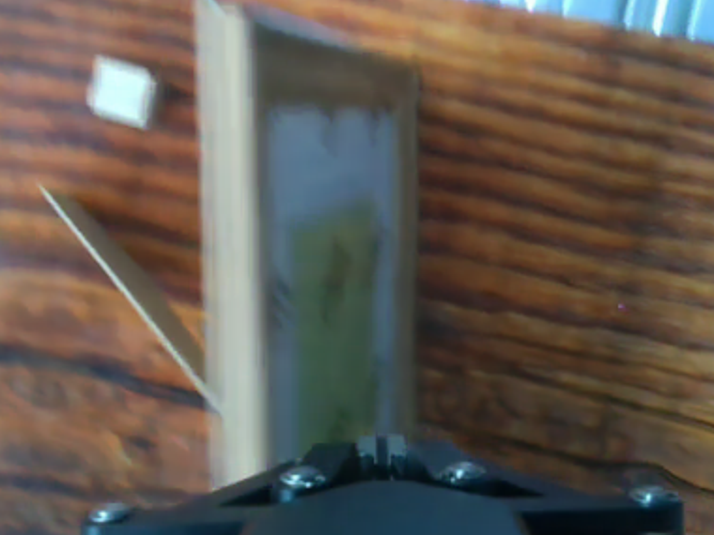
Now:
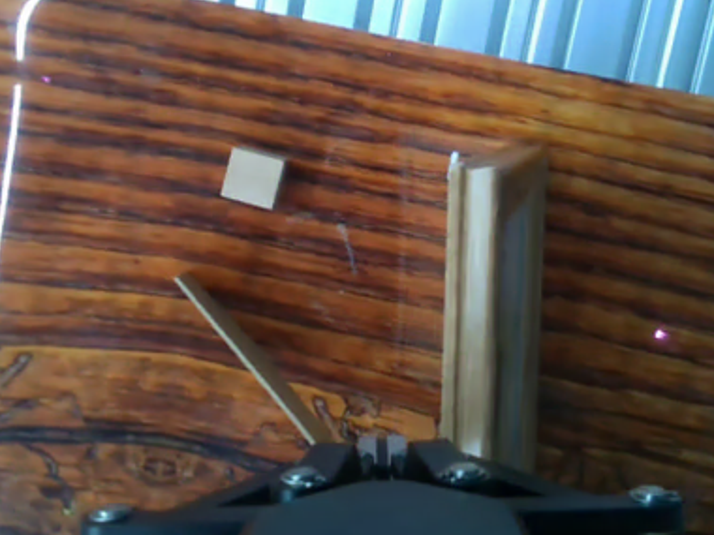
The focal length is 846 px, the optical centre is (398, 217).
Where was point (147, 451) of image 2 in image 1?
[36, 373]
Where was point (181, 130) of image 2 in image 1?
[58, 51]
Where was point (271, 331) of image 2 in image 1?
[155, 255]
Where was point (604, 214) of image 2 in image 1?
[476, 136]
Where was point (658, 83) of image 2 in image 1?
[527, 2]
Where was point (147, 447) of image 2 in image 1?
[35, 369]
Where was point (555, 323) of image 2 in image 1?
[431, 246]
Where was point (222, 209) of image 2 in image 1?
[99, 129]
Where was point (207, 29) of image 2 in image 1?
out of view
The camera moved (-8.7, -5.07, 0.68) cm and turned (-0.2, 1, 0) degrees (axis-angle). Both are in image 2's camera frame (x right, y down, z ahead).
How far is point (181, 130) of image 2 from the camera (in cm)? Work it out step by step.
Same point in image 1: (58, 51)
Lens distortion: small
Corrected for the turn = (58, 51) rotated by (0.2, -1, 0) degrees = (40, 47)
Disparity in x = 40 - 181 = -141 px
Pixels from centre = 40 - 398 = -358 px
Depth = (focal length · move right - pixels from centre · move ahead) / disparity = (846 · (-8.7) - (-358) · 0.68) / (-141) = (-7360.2 - (-243.44)) / (-141) = -7116.76 / (-141) = 50.5 cm
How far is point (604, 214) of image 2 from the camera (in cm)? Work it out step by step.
Same point in image 1: (476, 136)
Lens distortion: small
Corrected for the turn = (476, 136) rotated by (0.2, -1, 0) degrees = (461, 133)
Disparity in x = 461 - 604 = -143 px
Pixels from centre = 461 - 398 = 63 px
Depth = (focal length · move right - pixels from centre · move ahead) / disparity = (846 · (-8.7) - 63 · 0.68) / (-143) = (-7360.2 - 42.84) / (-143) = -7403.04 / (-143) = 51.8 cm
